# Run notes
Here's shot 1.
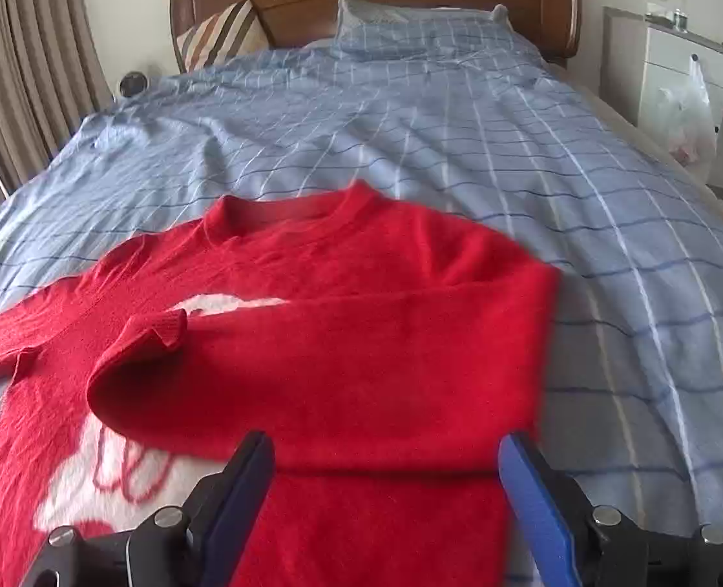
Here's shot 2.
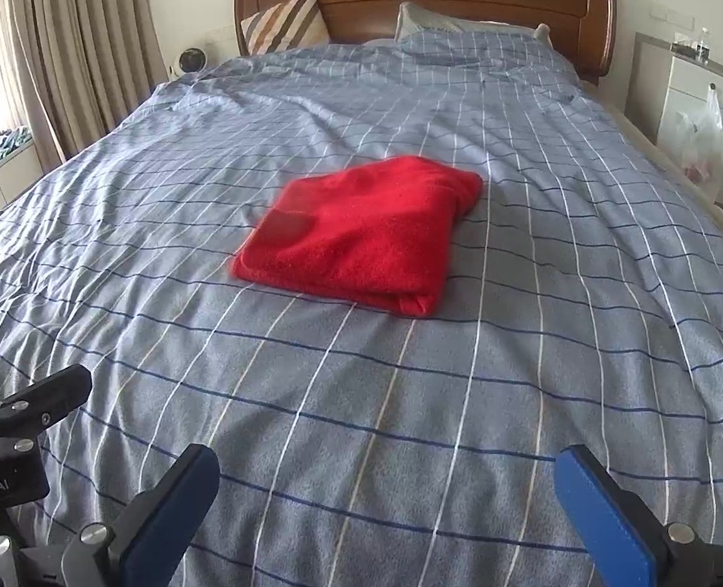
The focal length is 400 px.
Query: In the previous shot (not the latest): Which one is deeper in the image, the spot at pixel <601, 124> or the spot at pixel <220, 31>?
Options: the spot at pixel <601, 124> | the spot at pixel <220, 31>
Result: the spot at pixel <220, 31>
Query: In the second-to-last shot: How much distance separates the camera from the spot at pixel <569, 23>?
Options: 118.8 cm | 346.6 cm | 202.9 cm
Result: 118.8 cm
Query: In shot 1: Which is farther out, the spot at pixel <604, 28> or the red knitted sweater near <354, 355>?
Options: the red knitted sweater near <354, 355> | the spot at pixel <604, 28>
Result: the spot at pixel <604, 28>
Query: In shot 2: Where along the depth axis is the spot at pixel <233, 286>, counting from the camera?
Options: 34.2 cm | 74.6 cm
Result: 34.2 cm
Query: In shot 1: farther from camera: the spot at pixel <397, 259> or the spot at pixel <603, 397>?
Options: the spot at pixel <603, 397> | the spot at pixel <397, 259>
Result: the spot at pixel <397, 259>
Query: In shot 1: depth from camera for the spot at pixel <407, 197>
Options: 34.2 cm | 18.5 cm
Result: 34.2 cm
